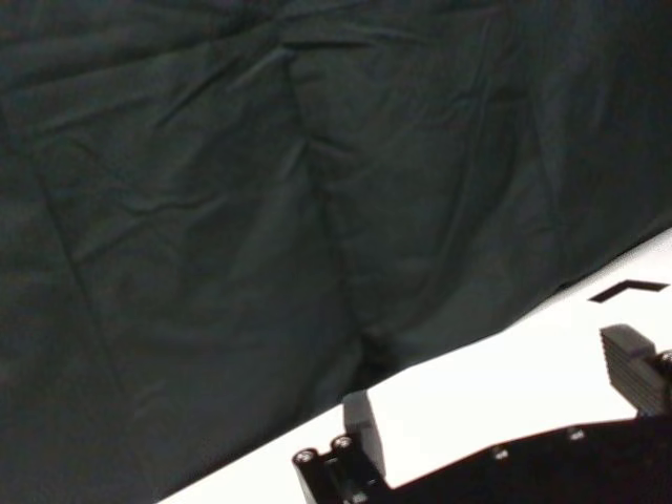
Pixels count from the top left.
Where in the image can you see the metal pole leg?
can't see any metal pole leg
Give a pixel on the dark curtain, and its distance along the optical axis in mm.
(264, 189), 414mm
